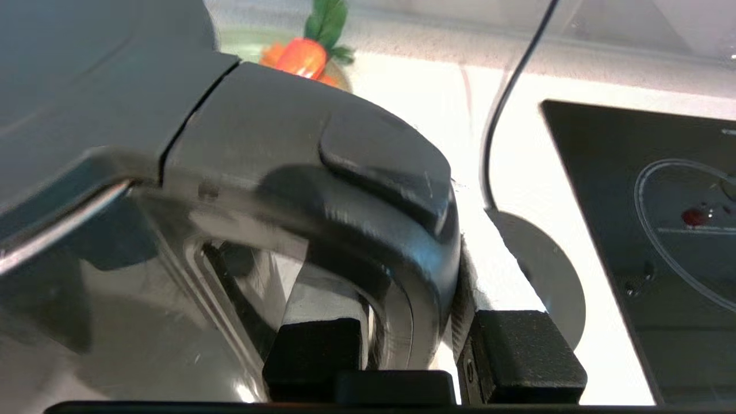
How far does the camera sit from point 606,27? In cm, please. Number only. 47.1
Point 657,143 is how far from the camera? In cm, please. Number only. 45.4
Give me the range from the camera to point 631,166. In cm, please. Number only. 42.5
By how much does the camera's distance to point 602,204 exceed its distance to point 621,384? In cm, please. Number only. 9.3
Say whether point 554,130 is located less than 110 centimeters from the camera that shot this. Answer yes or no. Yes.
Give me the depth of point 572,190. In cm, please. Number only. 39.7
